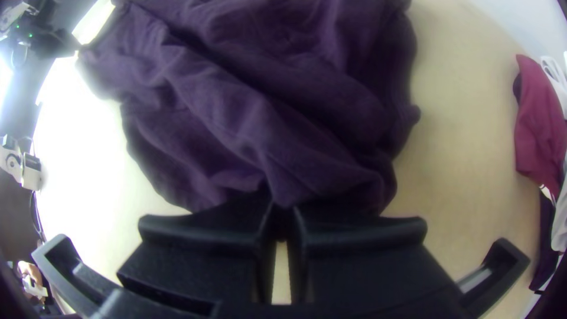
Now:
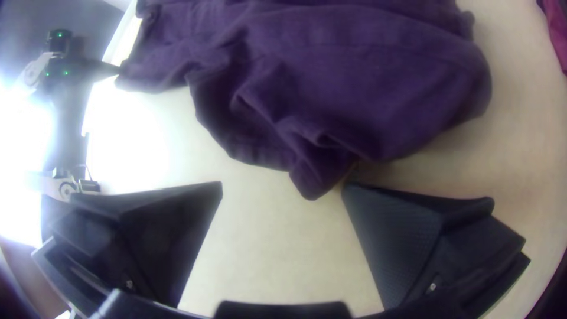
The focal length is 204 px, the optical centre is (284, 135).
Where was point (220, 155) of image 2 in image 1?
[137, 186]
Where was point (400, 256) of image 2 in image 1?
on the gripper
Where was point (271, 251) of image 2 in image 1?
hidden
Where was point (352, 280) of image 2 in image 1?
out of view
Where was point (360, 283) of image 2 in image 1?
out of view
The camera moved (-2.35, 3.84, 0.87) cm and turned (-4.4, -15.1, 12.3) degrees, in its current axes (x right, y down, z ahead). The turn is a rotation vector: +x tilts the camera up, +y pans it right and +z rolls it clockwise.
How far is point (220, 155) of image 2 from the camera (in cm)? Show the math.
Same point in image 1: (137, 186)
Lens distortion: too large to triangulate
Depth by eye ≈ 16.1 cm
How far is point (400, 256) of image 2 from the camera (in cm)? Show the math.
Same point in image 1: it moves with the camera, so can't triangulate
Depth by eye ≈ 5.5 cm
